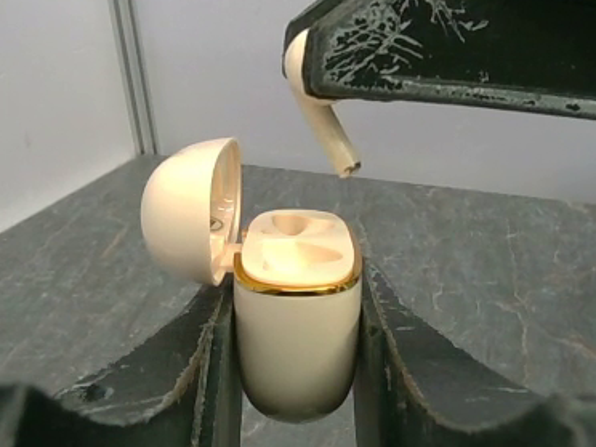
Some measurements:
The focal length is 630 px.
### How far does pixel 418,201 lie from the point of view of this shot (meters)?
around 0.774 m

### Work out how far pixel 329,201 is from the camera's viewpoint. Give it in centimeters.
around 79.2 cm

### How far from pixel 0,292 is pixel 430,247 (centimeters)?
around 44.9 cm

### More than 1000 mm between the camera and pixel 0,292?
no

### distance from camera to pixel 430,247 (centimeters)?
around 67.3 cm

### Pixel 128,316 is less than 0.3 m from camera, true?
no

